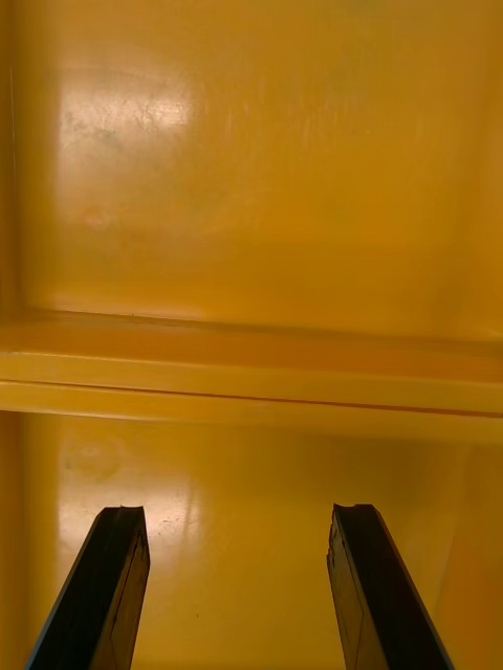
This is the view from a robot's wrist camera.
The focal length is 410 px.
Q: Please compute the straight-line distance between pixel x=439, y=399 and pixel x=346, y=465. Measure in cm. A rough figure will do.
A: 10 cm
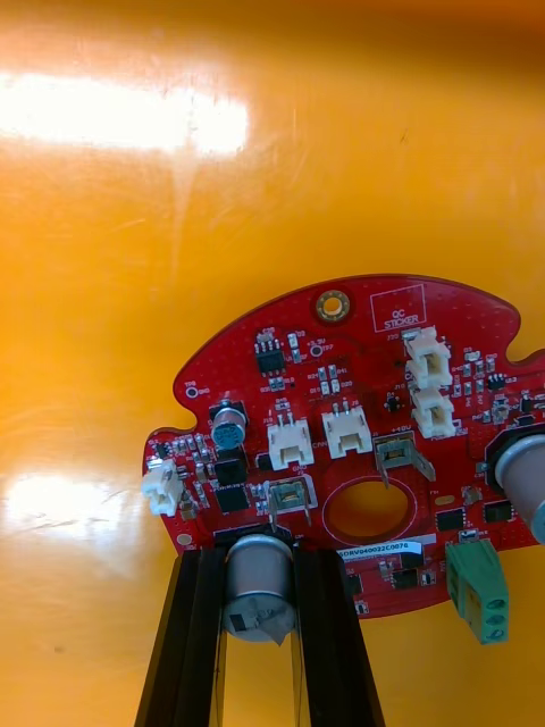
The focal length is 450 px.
Q: Please compute the straight-line distance between pixel x=80, y=319 and pixel x=383, y=289. Measure in cm. A rough figure will do.
A: 7 cm
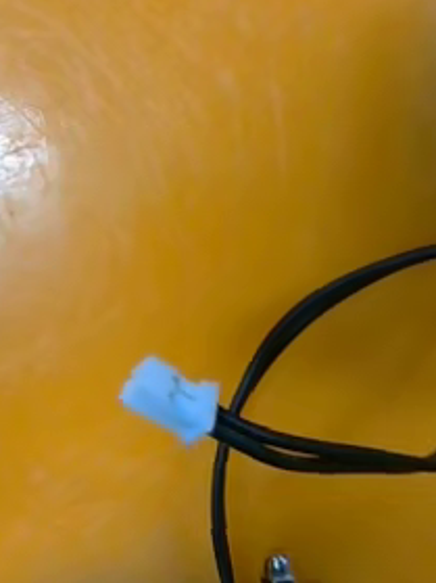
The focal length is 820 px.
Q: Please compute the straight-line distance between pixel x=151, y=193 and pixel x=122, y=38. Measure in cm. A rough figure will do.
A: 2 cm
